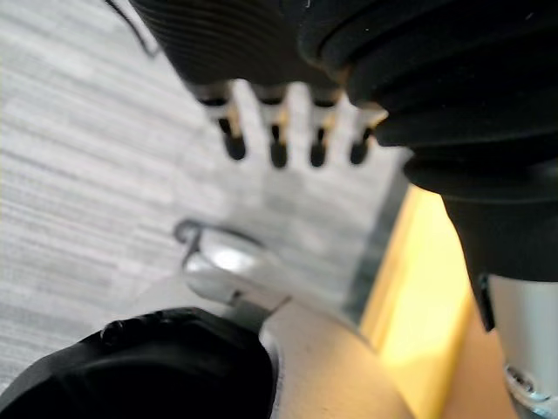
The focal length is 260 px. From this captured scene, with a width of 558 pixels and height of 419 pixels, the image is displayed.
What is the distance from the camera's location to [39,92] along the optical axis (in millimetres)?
460

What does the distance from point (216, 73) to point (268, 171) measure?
0.478 metres

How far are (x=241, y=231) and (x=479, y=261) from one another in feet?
1.691

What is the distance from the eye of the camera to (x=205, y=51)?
0.311 feet

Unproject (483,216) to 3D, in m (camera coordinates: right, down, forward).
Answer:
(0.048, 0.000, 0.063)

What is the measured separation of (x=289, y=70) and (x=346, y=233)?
561 millimetres

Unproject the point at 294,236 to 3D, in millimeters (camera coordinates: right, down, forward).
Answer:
(17, 42, 594)

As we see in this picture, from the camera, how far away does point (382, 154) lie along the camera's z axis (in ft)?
2.129

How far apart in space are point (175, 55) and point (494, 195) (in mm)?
110

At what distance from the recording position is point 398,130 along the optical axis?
0.067 m

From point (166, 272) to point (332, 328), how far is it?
467 mm

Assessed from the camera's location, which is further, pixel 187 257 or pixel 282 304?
pixel 187 257

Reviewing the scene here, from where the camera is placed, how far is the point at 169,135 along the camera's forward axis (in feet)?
1.696

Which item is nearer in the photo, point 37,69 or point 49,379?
point 49,379

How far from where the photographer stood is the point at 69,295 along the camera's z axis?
0.480m

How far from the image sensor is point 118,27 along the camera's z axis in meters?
0.490

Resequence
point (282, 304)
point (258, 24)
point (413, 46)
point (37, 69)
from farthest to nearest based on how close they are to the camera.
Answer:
point (37, 69)
point (282, 304)
point (258, 24)
point (413, 46)

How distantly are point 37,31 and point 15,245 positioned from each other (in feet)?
1.258

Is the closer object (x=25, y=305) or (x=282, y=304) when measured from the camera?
(x=282, y=304)

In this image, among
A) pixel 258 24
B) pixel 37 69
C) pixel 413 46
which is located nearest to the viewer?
pixel 413 46

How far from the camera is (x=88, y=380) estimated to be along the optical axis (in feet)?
0.310

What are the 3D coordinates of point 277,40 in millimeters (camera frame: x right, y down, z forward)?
(-3, -60, 88)

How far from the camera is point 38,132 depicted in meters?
0.462
